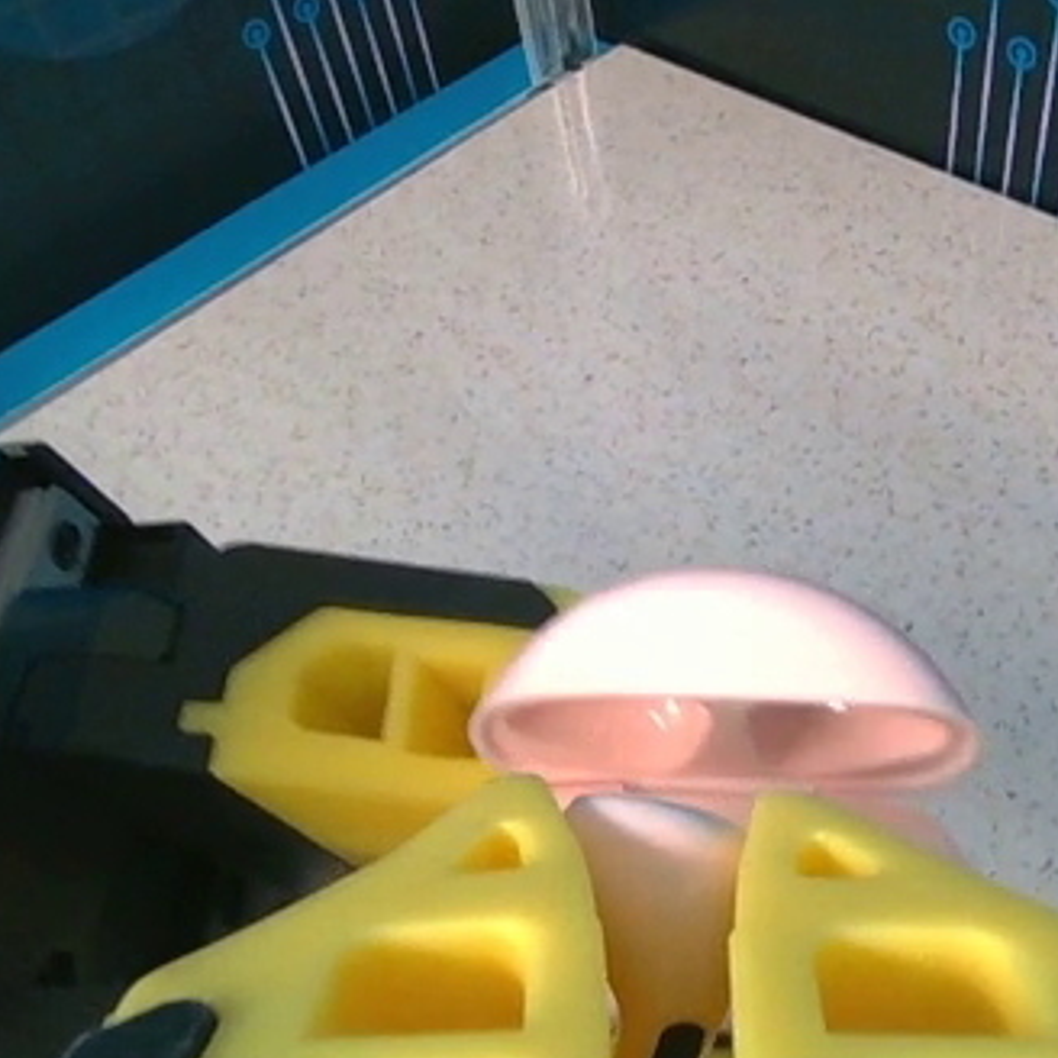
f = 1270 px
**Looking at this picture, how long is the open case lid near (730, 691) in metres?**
At full length, the open case lid near (730, 691) measures close to 0.042 m.

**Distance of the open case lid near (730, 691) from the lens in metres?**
The open case lid near (730, 691) appears at a camera distance of 0.110 m.

